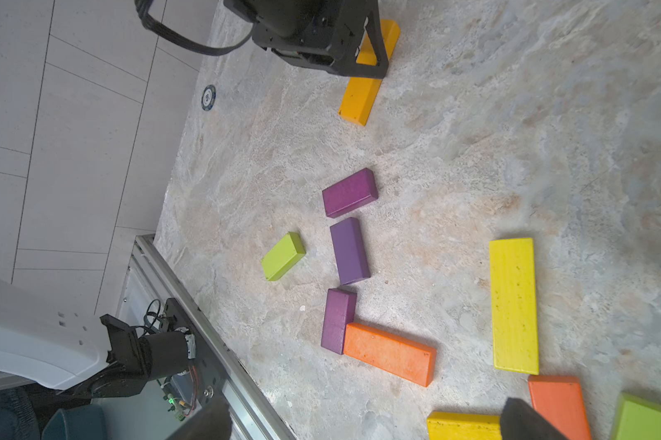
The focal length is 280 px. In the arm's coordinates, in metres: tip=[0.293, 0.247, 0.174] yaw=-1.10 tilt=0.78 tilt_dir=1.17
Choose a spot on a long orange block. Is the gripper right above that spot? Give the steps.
Long orange block: at (400, 356)
Where the gripper would land: (472, 336)
Gap right in the image ≈ -0.059 m
Gap up in the image ≈ -0.019 m
Image right, in the arm's axes = (cos(yaw), sin(yaw)) = (cos(-1.10), sin(-1.10)) = (0.454, -0.891)
Image up, in the arm's axes = (-sin(yaw), cos(yaw)) = (0.891, 0.454)
Move = gap right × image right + gap up × image up = -0.059 × (0.454, -0.891) + (-0.019) × (0.891, 0.454) = (-0.044, 0.044) m
Goal = tip + move = (0.293, 0.247) + (-0.044, 0.044) = (0.249, 0.291) m
Distance to move = √((-0.044)² + 0.044²) = 0.062 m
Lined up (within 0.02 m)? 0.062 ≥ 0.02, so no
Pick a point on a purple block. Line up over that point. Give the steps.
Purple block: at (351, 192)
Where the gripper would land: (472, 336)
Gap right in the image ≈ -0.114 m
Gap up in the image ≈ 0.130 m
Image right, in the arm's axes = (cos(yaw), sin(yaw)) = (cos(-1.10), sin(-1.10)) = (0.454, -0.891)
Image up, in the arm's axes = (-sin(yaw), cos(yaw)) = (0.891, 0.454)
Move = gap right × image right + gap up × image up = -0.114 × (0.454, -0.891) + 0.130 × (0.891, 0.454) = (0.064, 0.161) m
Goal = tip + move = (0.293, 0.247) + (0.064, 0.161) = (0.357, 0.408) m
Distance to move = √(0.064² + 0.161²) = 0.173 m
Already lined up (within 0.02 m)? 0.173 ≥ 0.02, so no
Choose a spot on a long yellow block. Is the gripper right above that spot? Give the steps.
Long yellow block: at (464, 435)
Where the gripper would land: (472, 336)
Gap right in the image ≈ -0.006 m
Gap up in the image ≈ -0.069 m
Image right, in the arm's axes = (cos(yaw), sin(yaw)) = (cos(-1.10), sin(-1.10)) = (0.454, -0.891)
Image up, in the arm's axes = (-sin(yaw), cos(yaw)) = (0.891, 0.454)
Move = gap right × image right + gap up × image up = -0.006 × (0.454, -0.891) + (-0.069) × (0.891, 0.454) = (-0.064, -0.026) m
Goal = tip + move = (0.293, 0.247) + (-0.064, -0.026) = (0.229, 0.221) m
Distance to move = √((-0.064)² + (-0.026)²) = 0.069 m
Lined up (within 0.02 m)? 0.069 ≥ 0.02, so no
